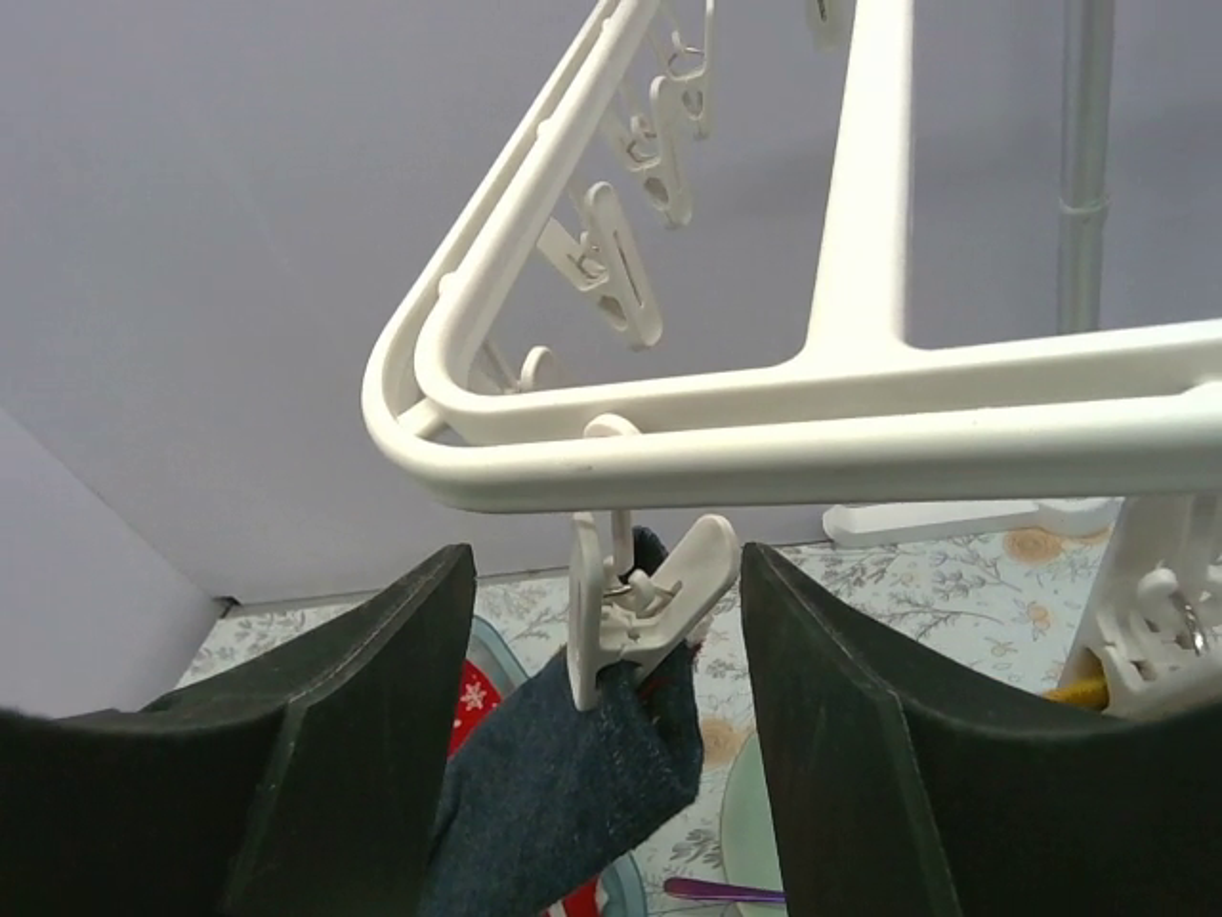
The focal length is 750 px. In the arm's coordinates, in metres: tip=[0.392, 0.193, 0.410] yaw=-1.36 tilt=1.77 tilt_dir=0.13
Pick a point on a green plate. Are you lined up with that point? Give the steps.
Green plate: at (749, 841)
Going straight down, the gripper lands at: (604, 563)
Error right in the picture ~ -0.046 m (measured parallel to the ground, though from here the point appears right of the landing spot)
Error up in the picture ~ 0.120 m (measured parallel to the ground, though from here the point appears below the landing spot)
Picture right, in the arm's axes = (cos(yaw), sin(yaw)) = (cos(-1.36), sin(-1.36)) = (0.209, -0.978)
Picture up, in the arm's axes = (-sin(yaw), cos(yaw)) = (0.978, 0.209)
Move = error right * picture right + error up * picture up = -0.046 * (0.209, -0.978) + 0.120 * (0.978, 0.209) = (0.108, 0.070) m
Target = tip + move = (0.392, 0.193) + (0.108, 0.070) = (0.500, 0.263) m
Distance to move = sqrt(0.108**2 + 0.070**2) = 0.129 m
Lined up (within 0.02 m)? 0.129 >= 0.02, so no
